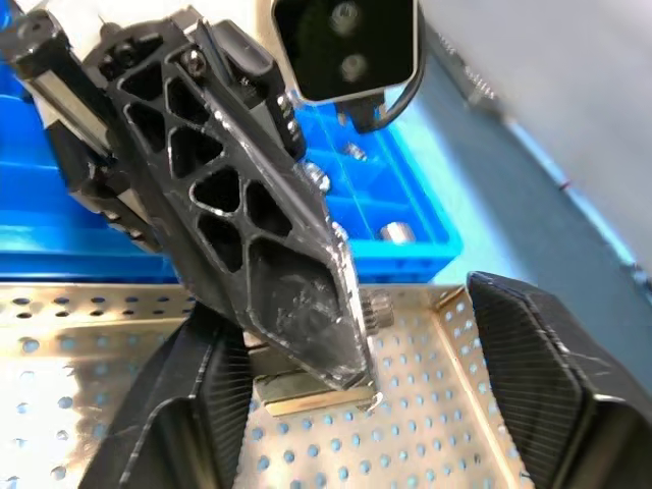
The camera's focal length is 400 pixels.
<question>Tell me how much more distant pixel (609, 274) is than pixel (303, 474).
A: 31.9cm
B: 20.0cm</question>
<answer>A</answer>
<question>Tell me how much more distant pixel (33, 394) is than pixel (340, 364).
A: 11.3cm
B: 20.7cm</question>
<answer>A</answer>
<question>Tell me how much more distant pixel (561, 152) is than pixel (315, 225).
A: 33.5cm
B: 54.5cm</question>
<answer>B</answer>
<question>How far away from the viewer does pixel (240, 155) sit?
A: 7.1cm
B: 1.8cm
C: 13.8cm
D: 3.6cm</question>
<answer>A</answer>
